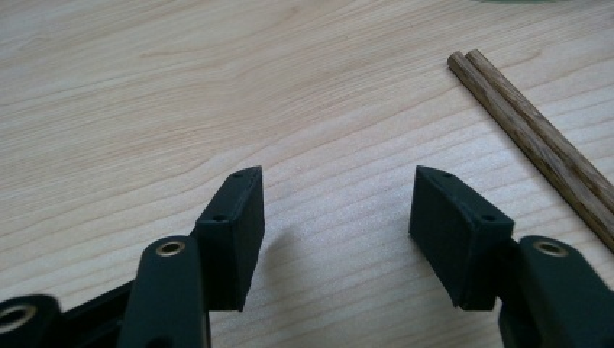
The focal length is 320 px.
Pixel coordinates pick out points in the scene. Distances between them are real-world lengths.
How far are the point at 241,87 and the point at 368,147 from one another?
0.075m

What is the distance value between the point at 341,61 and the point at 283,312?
0.120 m

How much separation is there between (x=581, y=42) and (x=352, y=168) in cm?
12.2

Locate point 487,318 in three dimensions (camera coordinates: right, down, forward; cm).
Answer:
(5.3, 4.2, 9.1)

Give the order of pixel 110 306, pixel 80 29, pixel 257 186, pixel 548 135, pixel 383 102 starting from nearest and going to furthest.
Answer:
1. pixel 110 306
2. pixel 257 186
3. pixel 548 135
4. pixel 383 102
5. pixel 80 29

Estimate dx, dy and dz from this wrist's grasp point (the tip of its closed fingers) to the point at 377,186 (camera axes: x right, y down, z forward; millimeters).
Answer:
(17, -3, 6)

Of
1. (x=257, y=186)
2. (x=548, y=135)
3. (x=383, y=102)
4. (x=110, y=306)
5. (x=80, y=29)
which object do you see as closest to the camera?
(x=110, y=306)

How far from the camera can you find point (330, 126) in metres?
0.138

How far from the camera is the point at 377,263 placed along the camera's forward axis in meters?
0.104

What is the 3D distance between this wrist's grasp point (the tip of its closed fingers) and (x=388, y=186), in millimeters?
22

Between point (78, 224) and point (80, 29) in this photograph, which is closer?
point (78, 224)

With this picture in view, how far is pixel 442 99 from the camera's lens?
13.7 cm

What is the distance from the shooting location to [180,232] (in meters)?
0.122

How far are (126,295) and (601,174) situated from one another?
144 mm

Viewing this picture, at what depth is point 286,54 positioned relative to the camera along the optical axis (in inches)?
6.67

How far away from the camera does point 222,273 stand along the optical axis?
7.2 centimetres

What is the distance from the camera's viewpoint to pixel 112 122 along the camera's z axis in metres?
0.162

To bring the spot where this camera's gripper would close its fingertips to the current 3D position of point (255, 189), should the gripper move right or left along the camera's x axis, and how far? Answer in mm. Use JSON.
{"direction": "left", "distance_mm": 24}

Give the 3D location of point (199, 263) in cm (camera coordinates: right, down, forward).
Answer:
(-2.2, 1.8, 6.4)

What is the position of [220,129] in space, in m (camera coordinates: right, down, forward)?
(-0.041, -0.021, 0.148)

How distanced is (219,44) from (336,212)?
5.09 inches

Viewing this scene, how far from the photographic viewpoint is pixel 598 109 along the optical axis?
0.122 metres

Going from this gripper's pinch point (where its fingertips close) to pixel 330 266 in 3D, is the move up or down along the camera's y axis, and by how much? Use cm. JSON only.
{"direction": "down", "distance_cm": 2.4}

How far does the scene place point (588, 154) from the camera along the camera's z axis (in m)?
0.113

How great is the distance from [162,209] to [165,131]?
4.4 centimetres

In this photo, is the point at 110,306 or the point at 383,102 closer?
the point at 110,306
